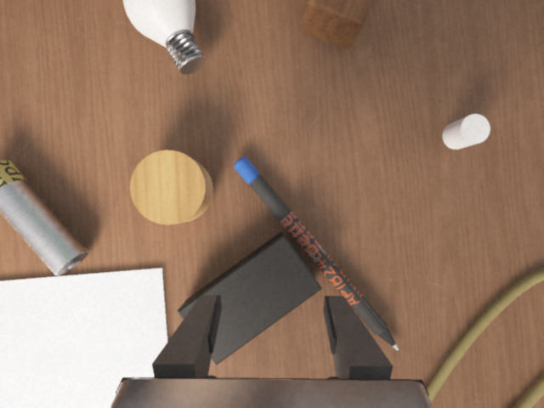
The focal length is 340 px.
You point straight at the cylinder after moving 0.054 metres left and 0.030 metres up.
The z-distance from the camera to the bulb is 0.182 metres.
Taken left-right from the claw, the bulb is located 0.055 metres left.
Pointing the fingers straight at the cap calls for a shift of 0.109 metres right and 0.054 metres up.
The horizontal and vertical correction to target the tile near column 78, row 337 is 0.116 metres left and 0.060 metres down.
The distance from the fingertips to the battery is 0.140 metres.
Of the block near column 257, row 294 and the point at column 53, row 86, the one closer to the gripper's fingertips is the block near column 257, row 294.
